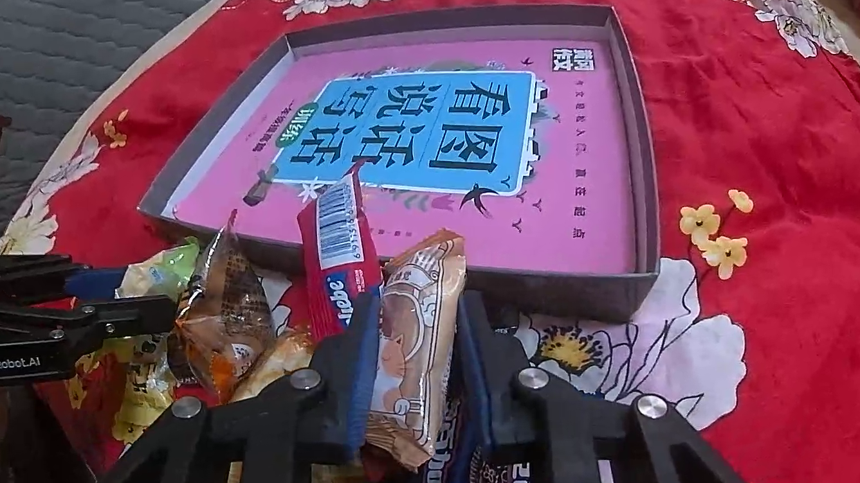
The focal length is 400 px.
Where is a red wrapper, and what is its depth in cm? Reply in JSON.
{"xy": [341, 261], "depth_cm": 13.5}
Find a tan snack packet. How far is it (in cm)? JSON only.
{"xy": [423, 286], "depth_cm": 11.9}
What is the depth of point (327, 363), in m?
0.083
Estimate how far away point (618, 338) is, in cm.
13.7
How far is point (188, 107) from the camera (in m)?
0.339
